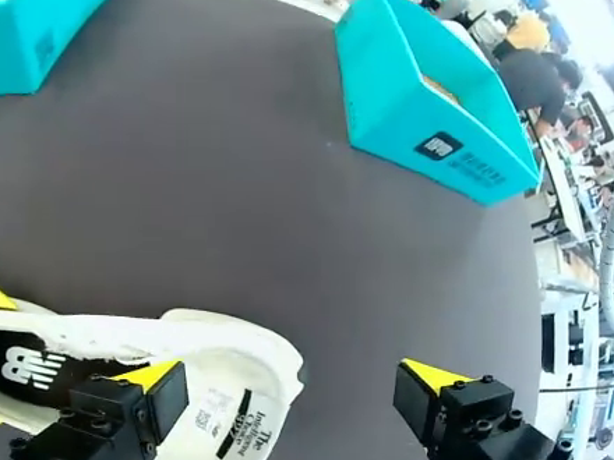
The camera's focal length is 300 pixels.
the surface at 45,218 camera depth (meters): 0.189
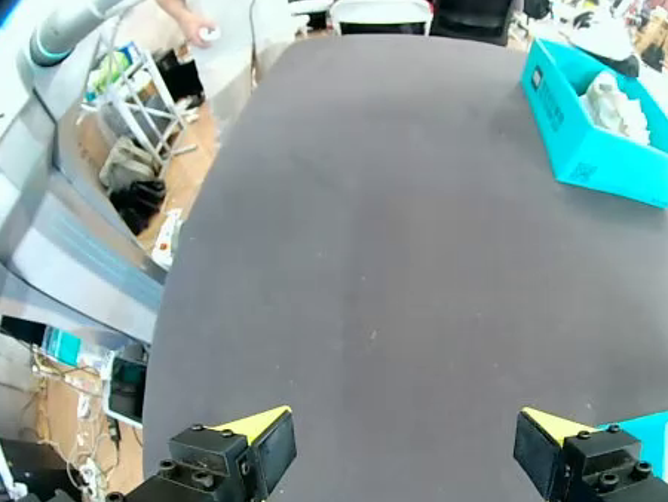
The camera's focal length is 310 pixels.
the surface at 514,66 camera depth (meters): 0.643
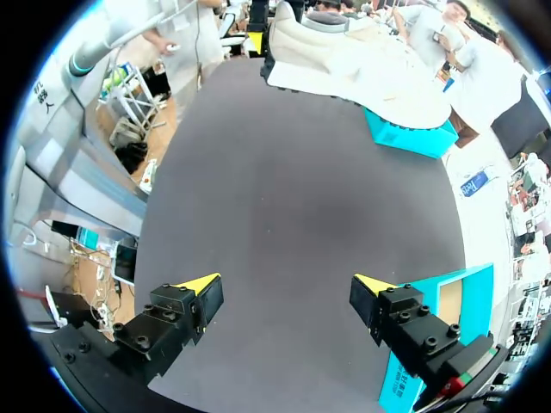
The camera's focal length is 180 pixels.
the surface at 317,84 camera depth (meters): 0.176
